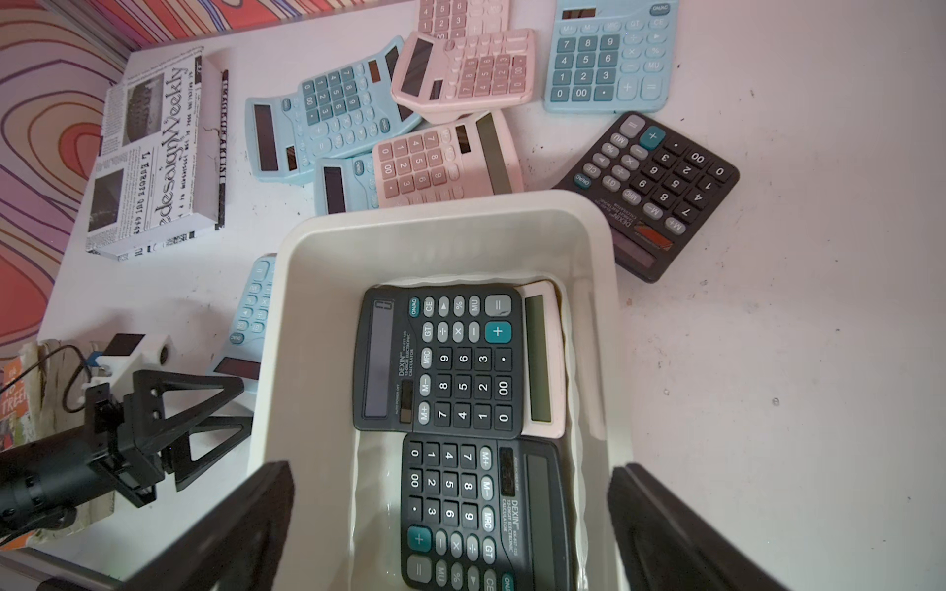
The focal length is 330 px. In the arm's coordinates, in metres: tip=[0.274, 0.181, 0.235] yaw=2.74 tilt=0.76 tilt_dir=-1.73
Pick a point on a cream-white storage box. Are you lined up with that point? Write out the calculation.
Cream-white storage box: pixel (446, 242)
Where the gripper would land if lowered straight down: (508, 425)
Gap right in the image ≈ -0.035 m
Gap up in the image ≈ 0.121 m
Image right, in the arm's axes = (cos(yaw), sin(yaw)) = (cos(2.74), sin(2.74)) = (-0.920, 0.391)
Image up, in the arm's axes = (-sin(yaw), cos(yaw)) = (-0.391, -0.920)
Move = gap right × image right + gap up × image up = -0.035 × (-0.920, 0.391) + 0.121 × (-0.391, -0.920) = (-0.015, -0.125) m
New position = tip + move = (0.274, 0.181) + (-0.015, -0.125) = (0.259, 0.056) m
Distance to move = √((-0.015)² + (-0.125)²) = 0.126 m
Lined up (within 0.02 m)? 0.126 ≥ 0.02, so no
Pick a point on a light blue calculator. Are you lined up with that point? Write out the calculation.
Light blue calculator: pixel (252, 307)
Where the gripper would land if lowered straight down: (508, 425)
Gap right in the image ≈ -0.292 m
Gap up in the image ≈ 0.110 m
Image right, in the arm's axes = (cos(yaw), sin(yaw)) = (cos(2.74), sin(2.74)) = (-0.920, 0.391)
Image up, in the arm's axes = (-sin(yaw), cos(yaw)) = (-0.391, -0.920)
Move = gap right × image right + gap up × image up = -0.292 × (-0.920, 0.391) + 0.110 × (-0.391, -0.920) = (0.226, -0.215) m
New position = tip + move = (0.274, 0.181) + (0.226, -0.215) = (0.500, -0.034) m
Distance to move = √(0.226² + (-0.215)²) = 0.312 m
Lined up (within 0.02 m)? 0.312 ≥ 0.02, so no
